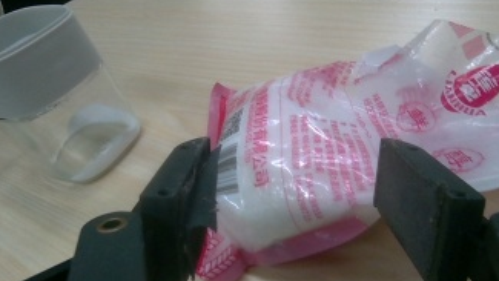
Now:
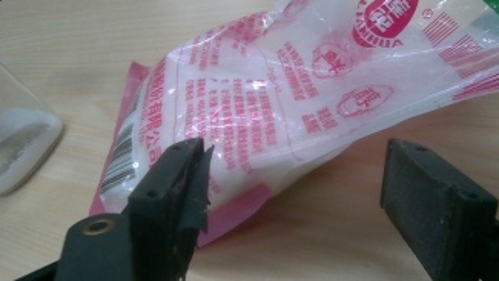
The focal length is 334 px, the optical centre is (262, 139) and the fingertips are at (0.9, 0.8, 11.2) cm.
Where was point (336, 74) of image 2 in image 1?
[418, 130]
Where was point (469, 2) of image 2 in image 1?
out of view
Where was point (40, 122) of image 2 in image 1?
[120, 121]
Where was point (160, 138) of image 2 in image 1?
[267, 162]
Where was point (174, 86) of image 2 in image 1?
[277, 118]
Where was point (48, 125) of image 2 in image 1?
[128, 125]
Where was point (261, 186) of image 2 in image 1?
[356, 219]
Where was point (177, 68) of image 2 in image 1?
[279, 101]
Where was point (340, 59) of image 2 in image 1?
[424, 117]
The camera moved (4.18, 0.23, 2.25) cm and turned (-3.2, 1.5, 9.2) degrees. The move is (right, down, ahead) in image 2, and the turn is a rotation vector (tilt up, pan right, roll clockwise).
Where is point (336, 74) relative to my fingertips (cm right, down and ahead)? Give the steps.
Match in image 1: (418, 130)
Lens distortion: small
Without the rotation = (418, 130) rotated by (3.2, -1.5, -9.2) degrees = (403, 88)
Disparity in x = 403 − 336 = 67 px
Pixels from centre = 403 − 262 = 141 px
Depth = (focal length × move right − pixels from centre × move ahead) / disparity = (334 × 4.18 − 141 × 2.25) / 67 = (1396.12 − 317.25) / 67 = 1078.87 / 67 = 16.1 cm
Right of the camera = (x − centre x) × depth / focal length = (336 − 262) × 16.1 / 334 = 3.6 cm
Down from the camera = (y − centre y) × depth / focal length = (74 − 139) × 16.1 / 334 = -3.1 cm
From the fingertips = (right, down, depth) − fingertips = (3.6, -3.1, 16.1) − (0.9, 0.8, 11.2) = (2.7, -3.9, 4.9) cm
Between the fingers? no
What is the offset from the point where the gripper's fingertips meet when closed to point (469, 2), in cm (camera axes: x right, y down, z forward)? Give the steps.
Match in image 1: out of view, so can't triangulate
Estimated depth ≈ 12.2 cm
Right of the camera = (x − centre x) × depth / focal length = (469 − 262) × 12.2 / 334 = 7.6 cm
Down from the camera = (y − centre y) × depth / focal length = (2 − 139) × 12.2 / 334 = -5.0 cm
From the fingertips = (right, down, depth) − fingertips = (7.6, -5.0, 12.2) − (0.9, 0.8, 11.2) = (6.7, -5.8, 1.0) cm
Between the fingers? no
